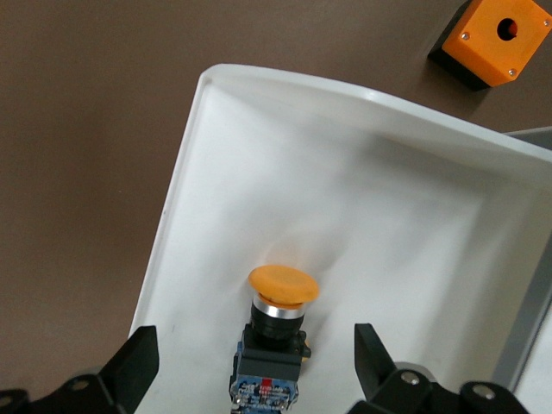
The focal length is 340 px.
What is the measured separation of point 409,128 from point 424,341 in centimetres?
13.7

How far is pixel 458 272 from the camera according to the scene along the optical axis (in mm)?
204

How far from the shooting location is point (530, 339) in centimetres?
13.7

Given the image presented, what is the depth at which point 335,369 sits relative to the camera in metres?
0.209

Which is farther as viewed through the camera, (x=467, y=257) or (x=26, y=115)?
(x=26, y=115)

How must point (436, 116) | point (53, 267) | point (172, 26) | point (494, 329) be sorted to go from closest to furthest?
point (436, 116) < point (494, 329) < point (172, 26) < point (53, 267)

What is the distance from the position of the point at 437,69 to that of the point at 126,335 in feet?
1.666

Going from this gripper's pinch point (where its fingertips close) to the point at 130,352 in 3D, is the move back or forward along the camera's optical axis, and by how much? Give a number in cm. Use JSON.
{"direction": "back", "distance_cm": 4.0}

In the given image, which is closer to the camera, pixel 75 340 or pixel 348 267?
pixel 348 267

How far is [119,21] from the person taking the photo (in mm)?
369

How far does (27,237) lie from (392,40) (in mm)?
494

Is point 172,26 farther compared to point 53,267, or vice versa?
point 53,267

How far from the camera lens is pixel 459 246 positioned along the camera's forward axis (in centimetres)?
20.3

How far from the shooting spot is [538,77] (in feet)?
1.337

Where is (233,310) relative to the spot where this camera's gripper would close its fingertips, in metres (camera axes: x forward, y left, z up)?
(0.036, 0.016, -0.001)

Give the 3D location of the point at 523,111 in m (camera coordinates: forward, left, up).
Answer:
(0.413, -0.307, 0.121)

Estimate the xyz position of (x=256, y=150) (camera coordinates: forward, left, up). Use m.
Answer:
(0.187, 0.012, 0.032)

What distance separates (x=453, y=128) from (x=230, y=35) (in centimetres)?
32.0

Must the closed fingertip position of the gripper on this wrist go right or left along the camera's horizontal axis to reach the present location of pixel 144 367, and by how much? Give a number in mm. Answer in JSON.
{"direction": "left", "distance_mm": 43}

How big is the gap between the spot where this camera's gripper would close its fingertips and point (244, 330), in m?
0.028

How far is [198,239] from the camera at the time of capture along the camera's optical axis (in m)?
0.190

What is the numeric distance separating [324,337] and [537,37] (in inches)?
14.76

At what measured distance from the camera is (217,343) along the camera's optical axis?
7.96 inches

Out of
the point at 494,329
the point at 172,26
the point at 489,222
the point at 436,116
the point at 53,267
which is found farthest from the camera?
the point at 53,267

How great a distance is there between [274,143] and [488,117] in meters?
0.352

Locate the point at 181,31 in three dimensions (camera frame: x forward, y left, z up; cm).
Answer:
(37.6, 10.9, 20.1)

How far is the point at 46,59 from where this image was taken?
370 mm
